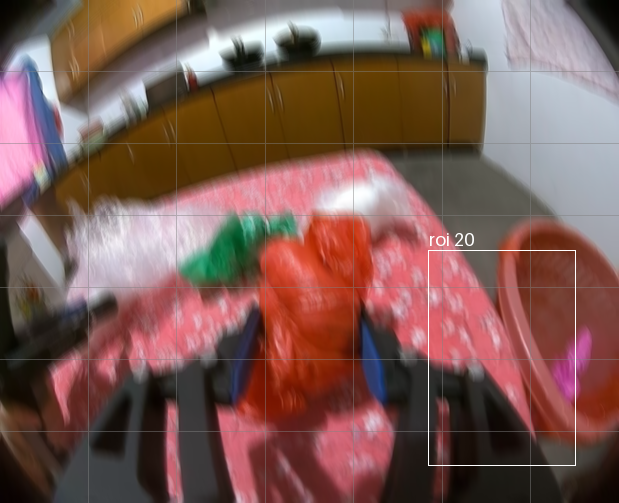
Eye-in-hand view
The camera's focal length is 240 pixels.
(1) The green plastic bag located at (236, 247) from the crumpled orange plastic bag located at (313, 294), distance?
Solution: 12.4 cm
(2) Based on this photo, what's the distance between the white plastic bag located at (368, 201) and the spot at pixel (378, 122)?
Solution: 143.9 cm
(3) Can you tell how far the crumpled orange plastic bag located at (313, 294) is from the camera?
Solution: 9.2 cm
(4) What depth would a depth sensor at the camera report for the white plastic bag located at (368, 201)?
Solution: 19.5 cm
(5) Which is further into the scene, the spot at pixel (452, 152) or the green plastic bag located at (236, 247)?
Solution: The spot at pixel (452, 152)
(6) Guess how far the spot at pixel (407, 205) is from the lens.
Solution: 19.7 cm
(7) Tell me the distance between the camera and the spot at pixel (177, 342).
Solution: 16.9 cm
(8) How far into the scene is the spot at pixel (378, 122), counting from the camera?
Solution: 132.4 cm
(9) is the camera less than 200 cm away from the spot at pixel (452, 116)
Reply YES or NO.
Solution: YES
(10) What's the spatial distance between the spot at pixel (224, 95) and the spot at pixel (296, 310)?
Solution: 154.1 cm
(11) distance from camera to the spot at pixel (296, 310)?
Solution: 9.2 cm
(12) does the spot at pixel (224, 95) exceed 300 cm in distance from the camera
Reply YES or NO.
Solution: NO
